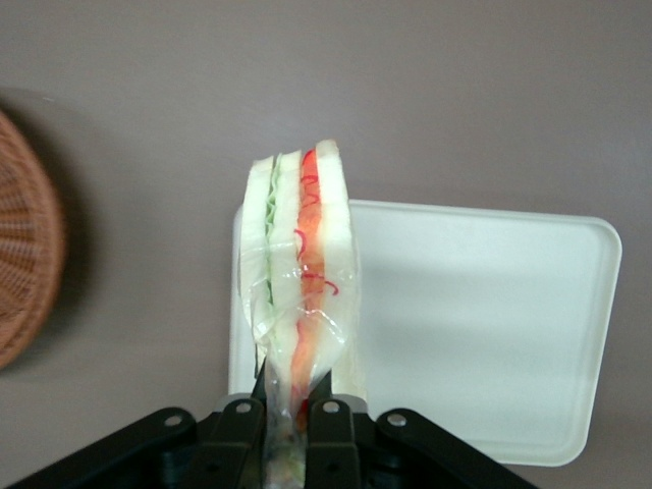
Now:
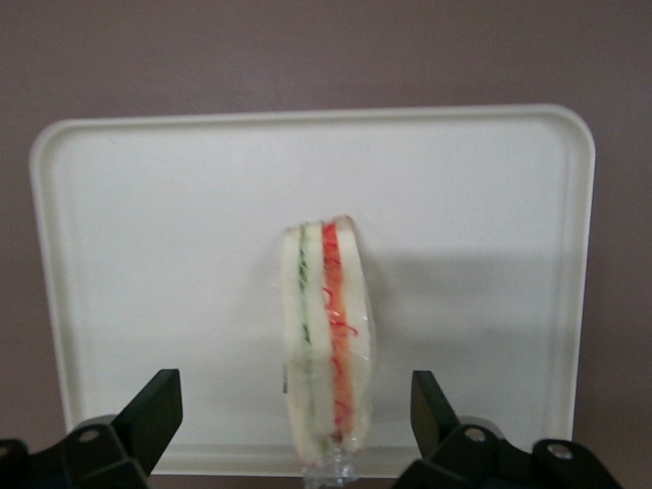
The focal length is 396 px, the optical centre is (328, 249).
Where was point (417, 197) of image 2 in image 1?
[499, 264]
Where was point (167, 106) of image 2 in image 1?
hidden
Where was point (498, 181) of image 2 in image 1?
[555, 258]
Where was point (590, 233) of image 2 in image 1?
[612, 299]
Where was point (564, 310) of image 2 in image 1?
[590, 349]
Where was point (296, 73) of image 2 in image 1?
[428, 172]
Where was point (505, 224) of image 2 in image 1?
[557, 288]
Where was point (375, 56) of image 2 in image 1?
[483, 166]
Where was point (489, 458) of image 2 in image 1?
on the gripper
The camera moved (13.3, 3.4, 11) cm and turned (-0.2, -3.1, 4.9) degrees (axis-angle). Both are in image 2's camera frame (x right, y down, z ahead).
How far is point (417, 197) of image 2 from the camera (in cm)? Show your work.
Match in image 1: (499, 264)
Lens distortion: small
With the camera's turn undone = (499, 264) rotated by (0.2, 3.1, -4.9) degrees = (526, 247)
Parallax in x = 526 - 417 = 109 px
Pixels from centre = 526 - 328 = 198 px
Depth = (focal length × move right - pixels from centre × move ahead) / parallax = (396 × 13.3 - 198 × 11) / 109 = (5266.8 - 2178) / 109 = 3088.8 / 109 = 28.3 cm
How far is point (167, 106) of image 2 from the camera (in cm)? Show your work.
Match in image 1: hidden, so can't triangulate
Depth ≈ 27.6 cm
